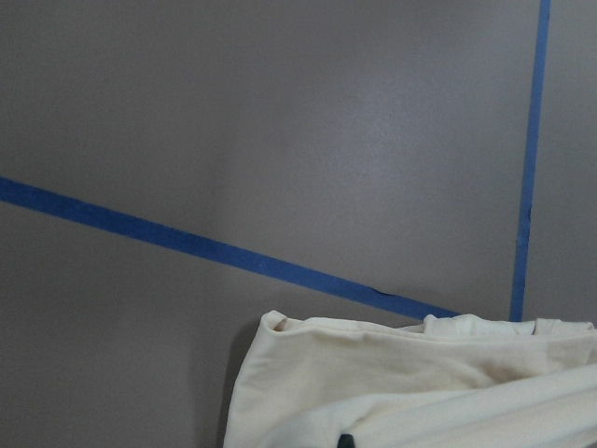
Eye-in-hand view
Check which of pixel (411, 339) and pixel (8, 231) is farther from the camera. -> pixel (411, 339)
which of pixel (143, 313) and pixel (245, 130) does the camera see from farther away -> pixel (245, 130)
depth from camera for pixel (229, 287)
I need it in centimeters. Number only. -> 22
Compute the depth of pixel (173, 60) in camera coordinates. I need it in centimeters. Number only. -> 22
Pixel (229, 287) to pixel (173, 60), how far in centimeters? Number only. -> 12
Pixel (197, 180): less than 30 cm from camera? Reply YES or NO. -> YES
